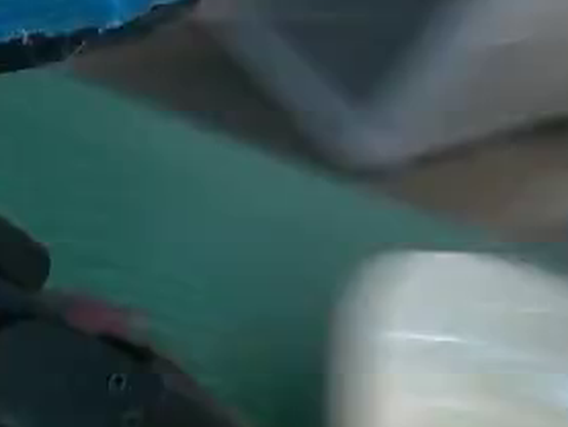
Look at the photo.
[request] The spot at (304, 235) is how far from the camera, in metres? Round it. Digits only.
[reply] 0.42
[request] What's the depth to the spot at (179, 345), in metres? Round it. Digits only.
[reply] 0.32
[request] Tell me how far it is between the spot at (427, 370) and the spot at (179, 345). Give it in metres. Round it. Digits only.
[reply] 0.11
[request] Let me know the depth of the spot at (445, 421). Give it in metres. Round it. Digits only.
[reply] 0.35
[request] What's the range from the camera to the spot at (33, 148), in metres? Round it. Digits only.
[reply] 0.36
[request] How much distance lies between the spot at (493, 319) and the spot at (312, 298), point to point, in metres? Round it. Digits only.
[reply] 0.08
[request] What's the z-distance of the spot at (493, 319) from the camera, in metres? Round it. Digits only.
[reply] 0.37
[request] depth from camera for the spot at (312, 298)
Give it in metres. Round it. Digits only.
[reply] 0.38
